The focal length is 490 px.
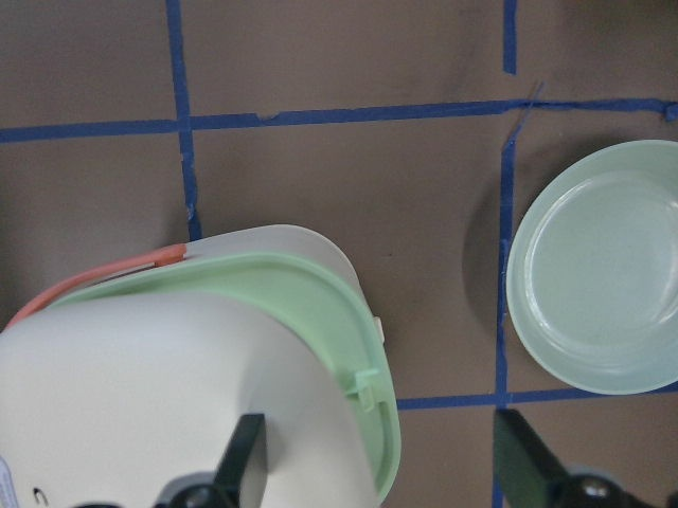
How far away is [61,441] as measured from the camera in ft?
0.61

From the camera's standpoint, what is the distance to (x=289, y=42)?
0.36 m

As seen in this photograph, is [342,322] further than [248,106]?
No

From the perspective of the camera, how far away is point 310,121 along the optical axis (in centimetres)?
37.2

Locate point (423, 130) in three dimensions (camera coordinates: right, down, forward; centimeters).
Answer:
(6.0, -9.2, 37.6)

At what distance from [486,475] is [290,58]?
38.9 cm

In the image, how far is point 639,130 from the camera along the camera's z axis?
0.38m

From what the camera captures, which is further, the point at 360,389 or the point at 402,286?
the point at 402,286

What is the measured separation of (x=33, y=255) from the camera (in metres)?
0.39

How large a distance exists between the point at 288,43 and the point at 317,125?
6.2 cm

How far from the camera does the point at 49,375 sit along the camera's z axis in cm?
18.2

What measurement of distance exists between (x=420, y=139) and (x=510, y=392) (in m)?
0.23

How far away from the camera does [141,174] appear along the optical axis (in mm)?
375

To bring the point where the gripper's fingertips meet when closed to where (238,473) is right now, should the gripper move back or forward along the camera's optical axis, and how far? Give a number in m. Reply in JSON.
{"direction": "back", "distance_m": 0.043}

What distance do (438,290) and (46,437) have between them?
0.29 metres

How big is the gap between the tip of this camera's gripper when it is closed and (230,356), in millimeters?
57

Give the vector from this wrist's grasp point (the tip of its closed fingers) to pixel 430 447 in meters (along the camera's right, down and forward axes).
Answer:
(0.064, 0.113, 0.270)

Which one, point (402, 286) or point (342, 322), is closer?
point (342, 322)

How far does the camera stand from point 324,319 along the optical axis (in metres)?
0.23

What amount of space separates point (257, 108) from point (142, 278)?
0.606 ft

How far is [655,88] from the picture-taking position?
0.37 m

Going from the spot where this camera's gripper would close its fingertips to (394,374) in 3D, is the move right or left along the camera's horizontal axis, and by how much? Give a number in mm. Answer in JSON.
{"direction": "right", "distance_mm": 31}

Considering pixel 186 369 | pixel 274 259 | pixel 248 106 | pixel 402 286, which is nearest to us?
pixel 186 369

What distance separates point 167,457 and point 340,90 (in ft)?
0.92

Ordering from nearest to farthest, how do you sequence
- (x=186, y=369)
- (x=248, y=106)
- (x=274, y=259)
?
(x=186, y=369) → (x=274, y=259) → (x=248, y=106)

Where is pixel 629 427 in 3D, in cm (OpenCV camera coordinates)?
(25.2, 15.6, 43.1)

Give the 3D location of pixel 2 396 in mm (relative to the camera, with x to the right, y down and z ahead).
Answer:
(-131, 56, 186)
